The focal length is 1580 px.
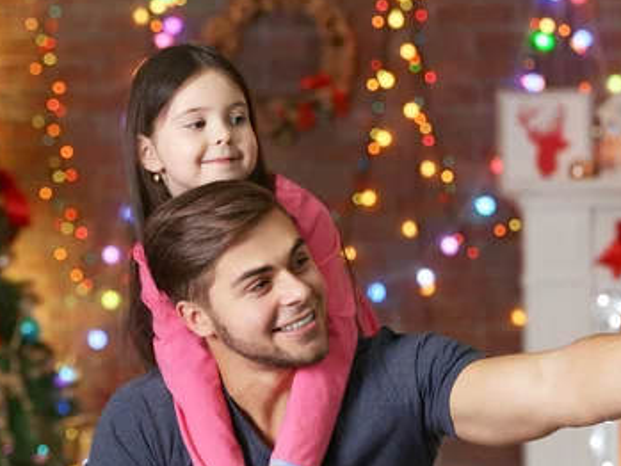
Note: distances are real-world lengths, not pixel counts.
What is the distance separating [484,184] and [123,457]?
3.05 metres

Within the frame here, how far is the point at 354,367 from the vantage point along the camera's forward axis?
1959mm

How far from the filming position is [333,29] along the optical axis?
15.6 feet

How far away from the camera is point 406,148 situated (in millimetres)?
4832

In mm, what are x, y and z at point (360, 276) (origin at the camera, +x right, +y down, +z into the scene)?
(152, 133, 4836)

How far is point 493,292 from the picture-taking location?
4.85 metres

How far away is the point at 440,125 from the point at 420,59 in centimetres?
21

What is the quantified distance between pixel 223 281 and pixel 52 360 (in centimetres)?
242

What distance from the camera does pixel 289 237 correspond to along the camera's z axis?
6.10 feet

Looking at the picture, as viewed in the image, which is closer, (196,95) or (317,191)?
(196,95)

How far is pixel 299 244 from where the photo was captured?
6.13 ft

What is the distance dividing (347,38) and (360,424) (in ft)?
9.68

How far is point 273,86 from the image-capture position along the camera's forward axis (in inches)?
189

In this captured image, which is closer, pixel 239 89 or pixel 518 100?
pixel 239 89

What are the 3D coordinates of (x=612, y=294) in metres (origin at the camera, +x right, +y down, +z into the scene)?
(0.84, 0.17, 4.41)

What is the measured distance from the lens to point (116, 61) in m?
4.88

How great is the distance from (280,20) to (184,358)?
296cm

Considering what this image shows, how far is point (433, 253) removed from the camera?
15.9ft

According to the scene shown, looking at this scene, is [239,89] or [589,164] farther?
[589,164]

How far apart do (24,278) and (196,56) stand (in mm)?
2687

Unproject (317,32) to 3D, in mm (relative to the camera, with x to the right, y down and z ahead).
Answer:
(22, -608, 4823)
